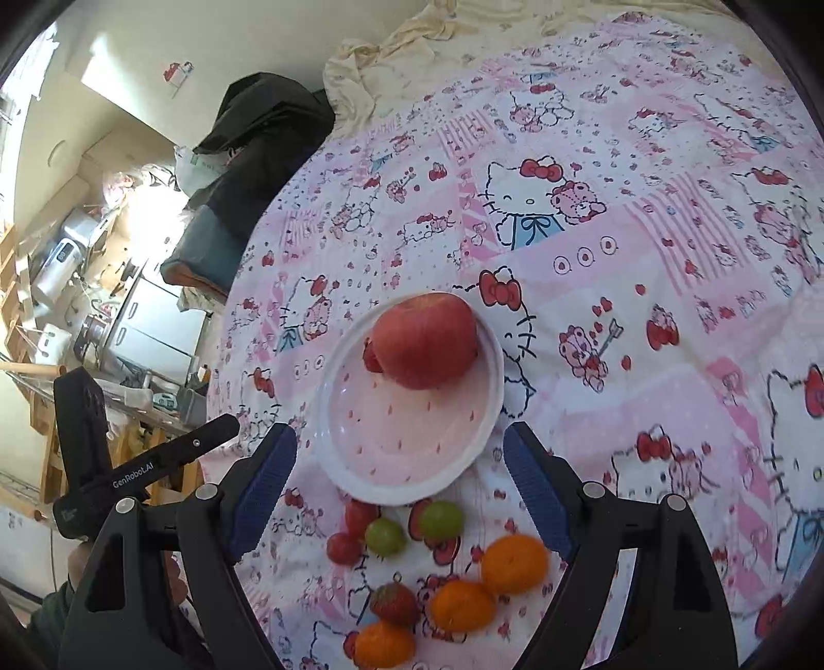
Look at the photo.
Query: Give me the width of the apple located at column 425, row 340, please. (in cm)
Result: The width of the apple located at column 425, row 340 is 8.8 cm.
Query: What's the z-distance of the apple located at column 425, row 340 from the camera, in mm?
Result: The camera is separated from the apple located at column 425, row 340 by 230 mm.
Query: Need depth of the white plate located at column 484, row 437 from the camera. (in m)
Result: Measured from the camera, the white plate located at column 484, row 437 is 0.211 m away.
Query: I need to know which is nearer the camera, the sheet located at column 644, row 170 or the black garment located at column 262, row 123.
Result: Between the sheet located at column 644, row 170 and the black garment located at column 262, row 123, the one that comes first in depth is the sheet.
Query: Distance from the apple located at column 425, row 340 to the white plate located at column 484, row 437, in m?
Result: Between the white plate located at column 484, row 437 and the apple located at column 425, row 340, the distance is 0.082 m.
